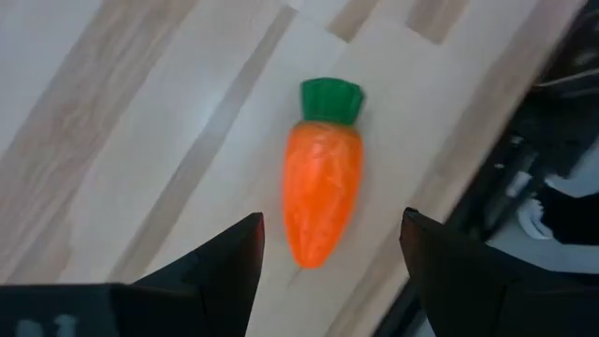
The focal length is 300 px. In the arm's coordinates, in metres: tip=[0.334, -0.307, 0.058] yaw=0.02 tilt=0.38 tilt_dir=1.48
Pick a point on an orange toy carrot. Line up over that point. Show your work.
Orange toy carrot: pixel (323, 158)
Spot straight below the gripper: (322, 215)
Error right in the picture ≈ 0.001 m
Error up in the picture ≈ 0.026 m
Picture right, in the arm's axes = (cos(yaw), sin(yaw)) = (cos(0.02), sin(0.02)) = (1.000, 0.020)
Picture up, in the arm's axes = (-sin(yaw), cos(yaw)) = (-0.020, 1.000)
Move = error right × picture right + error up × picture up = 0.001 × (1.000, 0.020) + 0.026 × (-0.020, 1.000) = (0.000, 0.026) m
Goal = tip + move = (0.334, -0.307) + (0.000, 0.026) = (0.334, -0.281) m
Distance to move = √(0.000² + 0.026²) = 0.026 m
Lined up already (within 0.02 m)? 0.026 ≥ 0.02, so no
